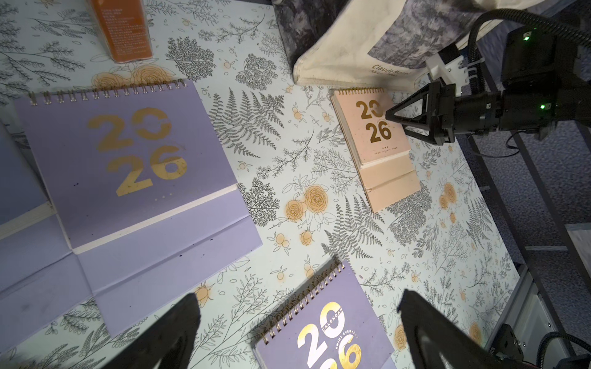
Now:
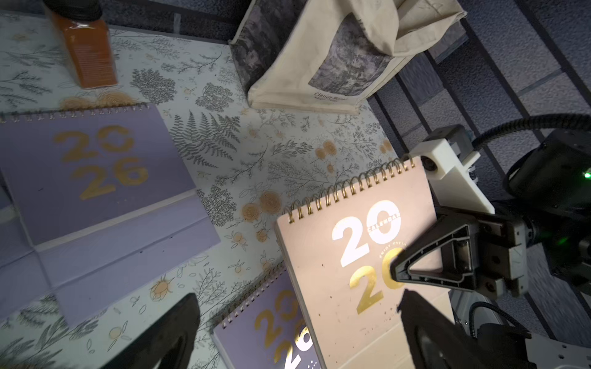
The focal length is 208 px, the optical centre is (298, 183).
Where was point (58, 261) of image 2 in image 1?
[98, 263]
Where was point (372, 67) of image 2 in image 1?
[455, 29]
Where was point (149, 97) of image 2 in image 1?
[186, 72]
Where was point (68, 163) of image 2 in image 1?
[103, 153]
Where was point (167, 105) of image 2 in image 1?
[205, 82]
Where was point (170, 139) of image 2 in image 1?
[210, 123]
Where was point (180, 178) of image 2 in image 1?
[220, 171]
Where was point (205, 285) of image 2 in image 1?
[246, 292]
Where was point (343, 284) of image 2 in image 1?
hidden
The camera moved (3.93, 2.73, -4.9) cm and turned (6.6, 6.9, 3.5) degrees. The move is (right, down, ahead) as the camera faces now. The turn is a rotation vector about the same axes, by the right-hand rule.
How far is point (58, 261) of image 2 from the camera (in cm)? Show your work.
Match in image 1: (98, 263)
Lens distortion: small
Corrected for the turn = (98, 263) rotated by (-6.6, -6.9, -3.5) degrees = (35, 322)
Parallax in y = 322 - 261 = 61 px
Pixels from centre = 322 - 183 = 139 px
Depth = (focal length × move down - pixels from centre × move ahead) / parallax = (208 × 2.73 - 139 × (-4.9)) / 61 = (567.84 - (-681.1)) / 61 = 1248.94 / 61 = 20.5 cm
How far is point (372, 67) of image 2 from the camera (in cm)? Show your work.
Match in image 1: (455, 29)
Lens distortion: small, but non-square pixels can throw off triangulation
Estimated depth ≈ 42.5 cm
